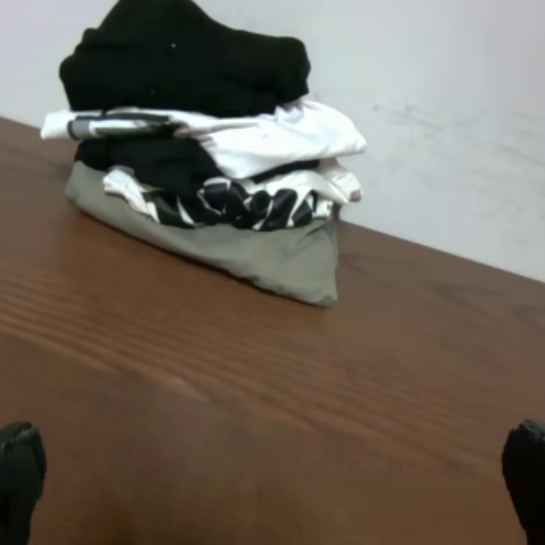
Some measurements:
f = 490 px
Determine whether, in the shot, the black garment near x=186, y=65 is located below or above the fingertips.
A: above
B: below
A: above

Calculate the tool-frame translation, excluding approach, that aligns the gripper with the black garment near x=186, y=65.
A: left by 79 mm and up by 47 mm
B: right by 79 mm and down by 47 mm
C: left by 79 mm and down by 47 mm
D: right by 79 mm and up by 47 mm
A: left by 79 mm and up by 47 mm

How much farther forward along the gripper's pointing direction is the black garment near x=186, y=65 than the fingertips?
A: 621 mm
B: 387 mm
B: 387 mm

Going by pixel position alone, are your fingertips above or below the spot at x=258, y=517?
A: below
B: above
B: above

